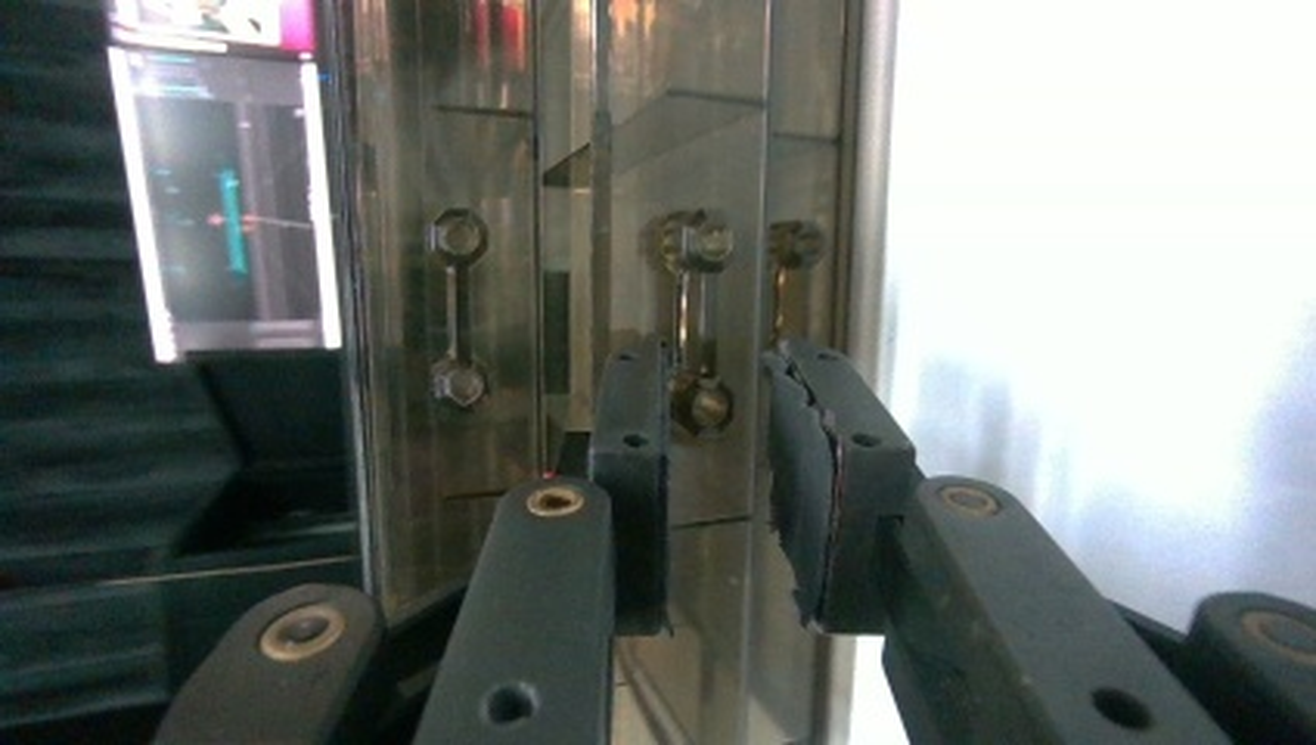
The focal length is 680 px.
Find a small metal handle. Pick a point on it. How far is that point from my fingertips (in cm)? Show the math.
Where the fingertips would meet: at (715, 417), depth ~ 11.4 cm
Small metal handle: at (457, 231), depth ~ 10.4 cm
Forward = object depth - fingertip depth = 10.4 - 11.4 = -1.0 cm
Right of the fingertips ~ -4.1 cm
Down from the fingertips ~ -2.9 cm
Straight-line distance = sqrt(forward**2 + right**2 + down**2) = sqrt((-1.0)**2 + (-4.1)**2 + (-2.9)**2) = 5.1 cm
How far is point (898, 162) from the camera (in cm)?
13.7
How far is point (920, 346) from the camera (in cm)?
13.5
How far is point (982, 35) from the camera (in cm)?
11.6
